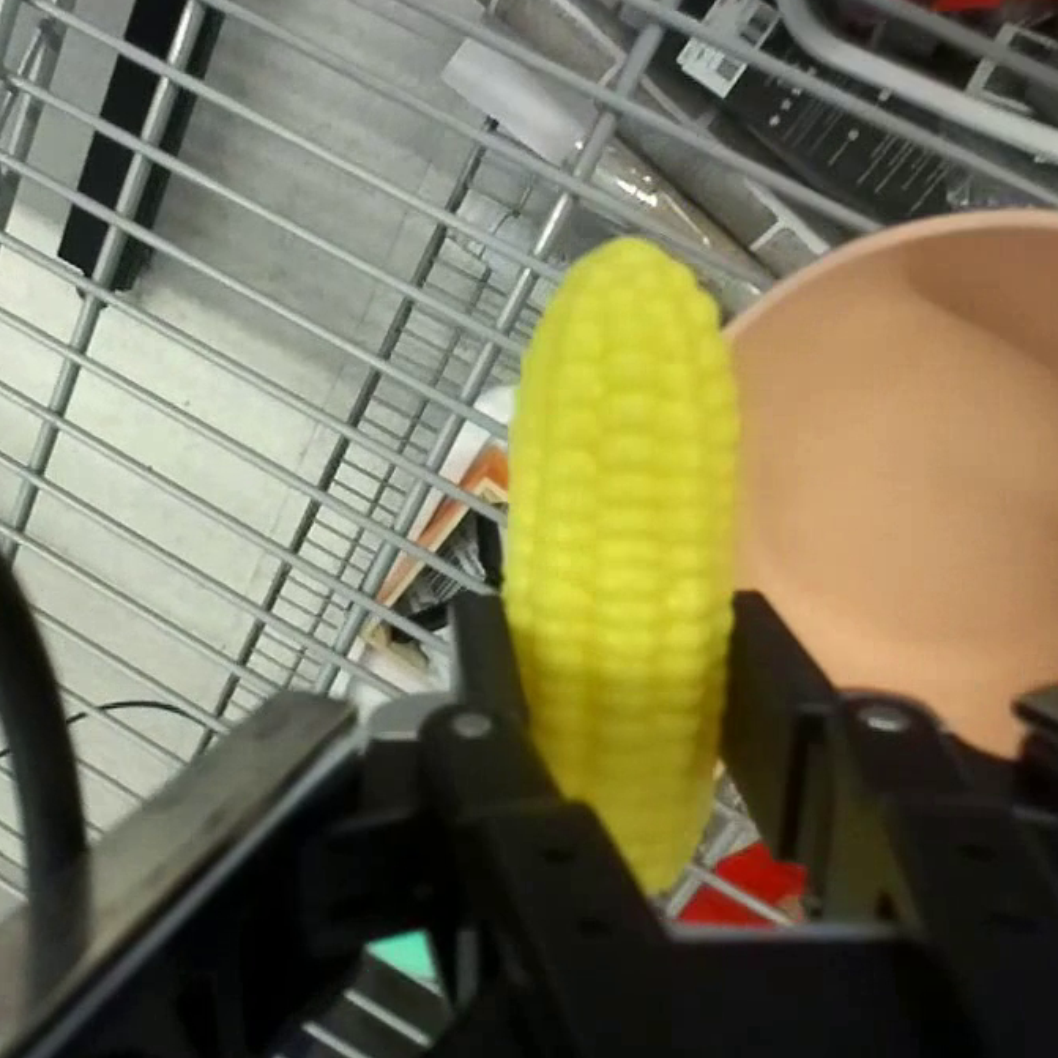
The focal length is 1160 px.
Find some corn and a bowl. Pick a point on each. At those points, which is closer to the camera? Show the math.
Corn: pixel (622, 459), depth ≈ 14.6 cm
Bowl: pixel (970, 475), depth ≈ 25.5 cm
Comparison: 14.6 < 25.5
Closer to the camera: corn
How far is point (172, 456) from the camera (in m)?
1.152
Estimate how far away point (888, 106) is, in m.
0.660
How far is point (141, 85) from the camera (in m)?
0.972
